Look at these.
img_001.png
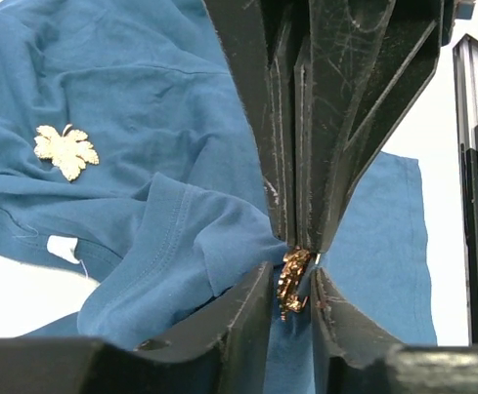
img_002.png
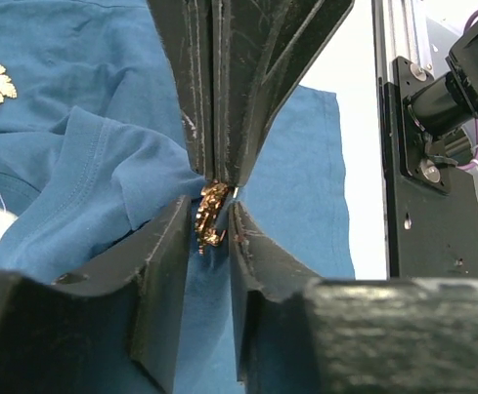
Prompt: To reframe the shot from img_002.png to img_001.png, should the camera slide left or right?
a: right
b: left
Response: b

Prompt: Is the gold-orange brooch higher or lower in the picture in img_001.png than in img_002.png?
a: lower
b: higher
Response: a

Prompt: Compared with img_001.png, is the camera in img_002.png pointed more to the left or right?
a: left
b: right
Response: b

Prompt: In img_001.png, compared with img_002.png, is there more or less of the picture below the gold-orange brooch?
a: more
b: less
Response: b

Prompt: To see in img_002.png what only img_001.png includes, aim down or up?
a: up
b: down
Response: a

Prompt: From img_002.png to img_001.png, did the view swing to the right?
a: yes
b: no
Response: b

